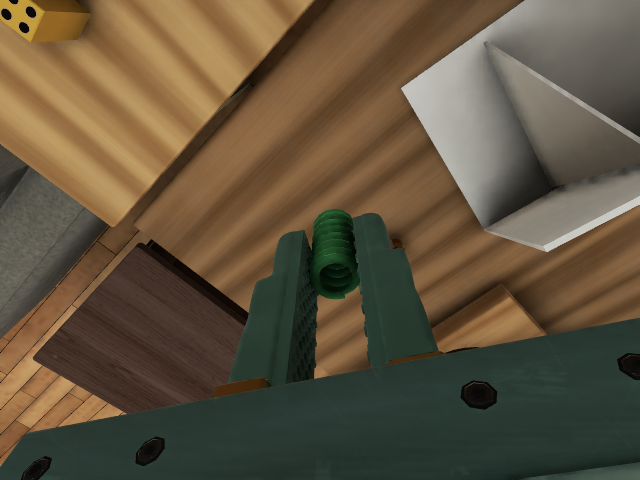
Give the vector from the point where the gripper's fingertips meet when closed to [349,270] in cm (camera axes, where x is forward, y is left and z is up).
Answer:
(-0.8, -0.5, -0.9)

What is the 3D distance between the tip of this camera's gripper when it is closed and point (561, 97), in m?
0.239

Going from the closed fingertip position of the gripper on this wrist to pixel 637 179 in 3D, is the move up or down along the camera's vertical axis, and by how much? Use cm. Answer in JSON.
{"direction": "up", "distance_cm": 3.4}

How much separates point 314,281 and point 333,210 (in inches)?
1.51

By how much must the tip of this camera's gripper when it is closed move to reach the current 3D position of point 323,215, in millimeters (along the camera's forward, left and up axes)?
(8, 4, 12)

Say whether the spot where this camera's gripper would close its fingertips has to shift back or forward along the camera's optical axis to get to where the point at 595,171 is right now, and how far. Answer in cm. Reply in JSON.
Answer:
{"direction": "forward", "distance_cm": 15.5}

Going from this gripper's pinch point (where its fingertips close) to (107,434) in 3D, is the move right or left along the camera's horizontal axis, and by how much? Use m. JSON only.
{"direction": "left", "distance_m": 0.042}

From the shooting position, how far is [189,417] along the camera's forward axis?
66mm

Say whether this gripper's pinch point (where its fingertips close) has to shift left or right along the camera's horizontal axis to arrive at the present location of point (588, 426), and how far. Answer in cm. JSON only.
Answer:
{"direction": "right", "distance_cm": 2.6}

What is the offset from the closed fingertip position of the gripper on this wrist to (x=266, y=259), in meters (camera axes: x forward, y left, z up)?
(0.339, 0.071, -0.022)

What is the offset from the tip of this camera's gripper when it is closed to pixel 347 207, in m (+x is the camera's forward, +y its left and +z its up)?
(0.305, -0.026, 0.039)

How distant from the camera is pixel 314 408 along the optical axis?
0.061 meters

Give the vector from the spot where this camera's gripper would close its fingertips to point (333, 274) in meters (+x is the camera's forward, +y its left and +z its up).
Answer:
(-0.006, 0.001, -0.011)

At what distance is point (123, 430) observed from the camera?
68mm

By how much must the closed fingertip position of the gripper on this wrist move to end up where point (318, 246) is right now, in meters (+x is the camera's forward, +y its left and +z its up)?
(-0.014, 0.006, 0.000)

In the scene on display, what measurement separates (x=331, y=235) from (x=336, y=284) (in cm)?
1.7

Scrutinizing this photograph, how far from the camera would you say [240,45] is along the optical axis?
36.2 cm

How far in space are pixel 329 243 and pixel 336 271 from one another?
14 mm

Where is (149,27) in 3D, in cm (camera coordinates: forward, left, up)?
(35.6, 15.2, 18.9)

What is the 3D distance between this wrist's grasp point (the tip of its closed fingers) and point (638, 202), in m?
0.130
